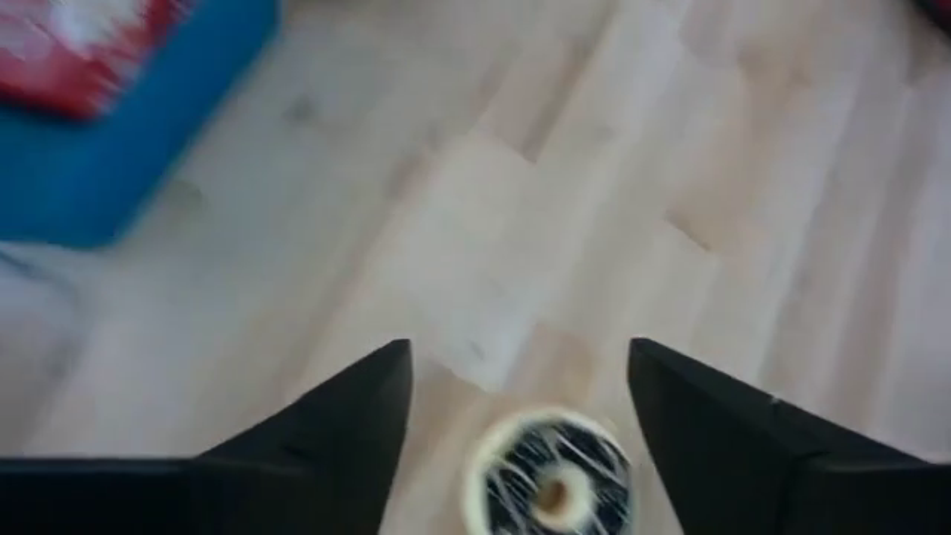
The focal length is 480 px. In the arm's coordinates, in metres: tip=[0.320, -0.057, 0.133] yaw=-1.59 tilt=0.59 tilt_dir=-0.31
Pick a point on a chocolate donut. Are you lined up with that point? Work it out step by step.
Chocolate donut: pixel (549, 483)
Where the gripper would land: (448, 367)
Error right in the image ≈ 0.044 m
Error up in the image ≈ -0.053 m
Image right, in the arm's axes = (cos(yaw), sin(yaw)) = (cos(-1.59), sin(-1.59)) = (-0.019, -1.000)
Image up, in the arm's axes = (-sin(yaw), cos(yaw)) = (1.000, -0.019)
Move = error right × image right + error up × image up = 0.044 × (-0.019, -1.000) + (-0.053) × (1.000, -0.019) = (-0.054, -0.043) m
New position = tip + move = (0.320, -0.057) + (-0.054, -0.043) = (0.266, -0.100) m
Length of the move = √((-0.054)² + (-0.043)²) = 0.069 m
Lined up (within 0.02 m)? 0.069 ≥ 0.02, so no
